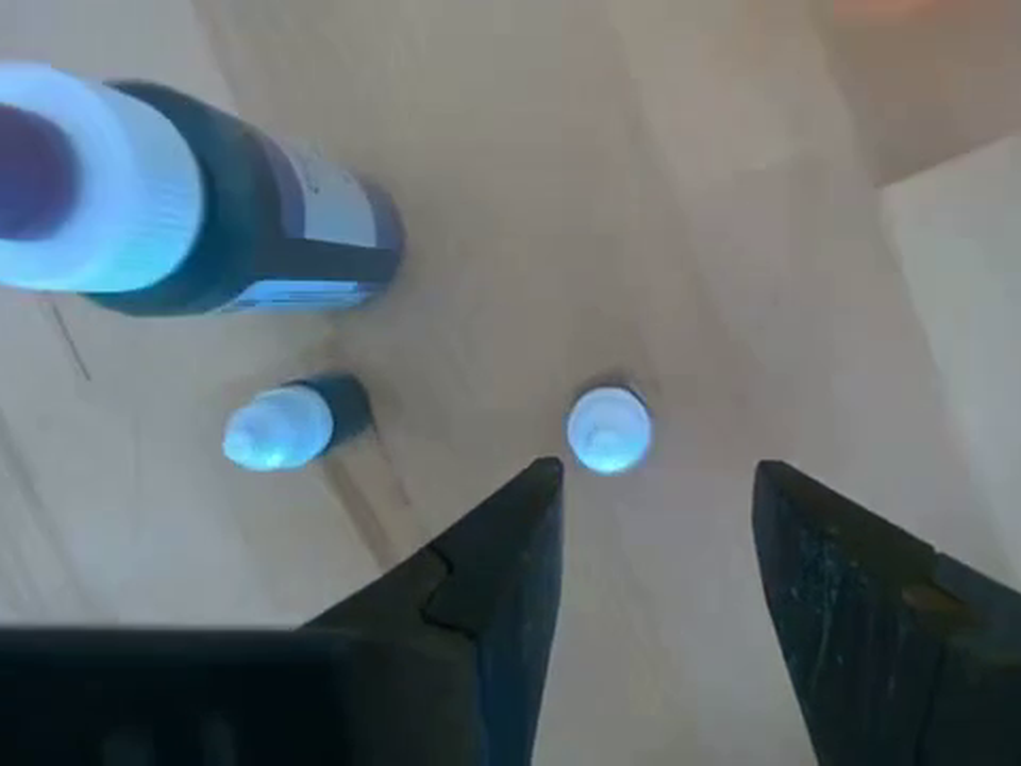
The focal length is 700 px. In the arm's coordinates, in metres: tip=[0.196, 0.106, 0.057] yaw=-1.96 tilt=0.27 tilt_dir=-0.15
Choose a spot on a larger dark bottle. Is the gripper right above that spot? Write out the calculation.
Larger dark bottle: at (169, 203)
Going straight down, the gripper lands at: (655, 430)
Gap right in the picture ≈ -0.063 m
Gap up in the picture ≈ 0.043 m
Picture right, in the arm's axes = (cos(yaw), sin(yaw)) = (cos(-1.96), sin(-1.96)) = (-0.379, -0.925)
Picture up, in the arm's axes = (-sin(yaw), cos(yaw)) = (0.925, -0.379)
Move = gap right * picture right + gap up * picture up = -0.063 * (-0.379, -0.925) + 0.043 * (0.925, -0.379) = (0.064, 0.042) m
New position = tip + move = (0.196, 0.106) + (0.064, 0.042) = (0.260, 0.148) m
Length of the move = sqrt(0.064^2 + 0.042^2) = 0.077 m
Lined up (within 0.02 m)? 0.077 >= 0.02, so no
